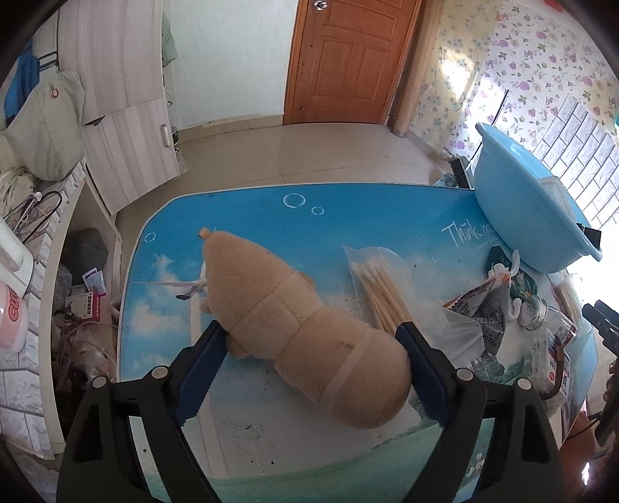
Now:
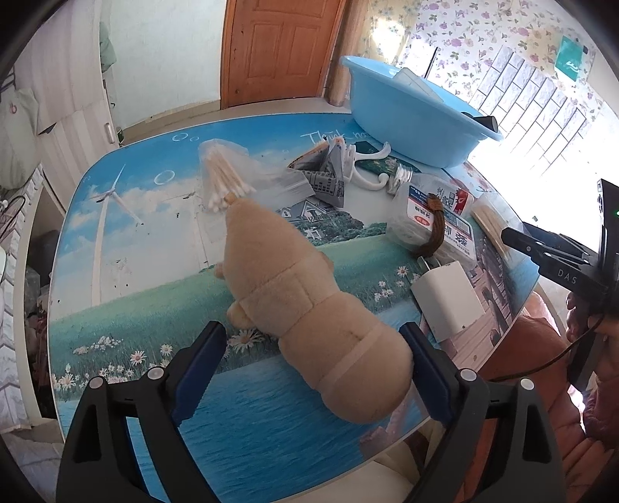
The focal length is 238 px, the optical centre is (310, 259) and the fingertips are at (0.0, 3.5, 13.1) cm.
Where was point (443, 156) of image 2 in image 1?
[553, 266]
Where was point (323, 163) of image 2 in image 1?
[490, 305]
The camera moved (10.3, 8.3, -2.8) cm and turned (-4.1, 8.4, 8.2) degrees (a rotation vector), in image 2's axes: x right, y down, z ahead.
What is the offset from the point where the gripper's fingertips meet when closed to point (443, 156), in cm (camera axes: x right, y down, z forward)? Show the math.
In image 1: (553, 266)
Lens distortion: too large to triangulate
Estimated depth ≈ 24.2 cm
Right of the camera ≈ 16.5 cm
Down from the camera ≈ -12.8 cm
Offset = (right, down, depth) − fingertips = (16.5, -12.8, 24.2) − (0.0, 3.5, 13.1) = (16.5, -16.3, 11.1) cm
Between the fingers? no
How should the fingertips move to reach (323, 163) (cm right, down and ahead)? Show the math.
In image 1: (490, 305)
Lens distortion: too large to triangulate
Estimated depth ≈ 17.6 cm
Right of the camera ≈ 1.0 cm
Down from the camera ≈ -7.5 cm
Offset = (right, down, depth) − fingertips = (1.0, -7.5, 17.6) − (0.0, 3.5, 13.1) = (1.0, -11.0, 4.5) cm
Between the fingers? no
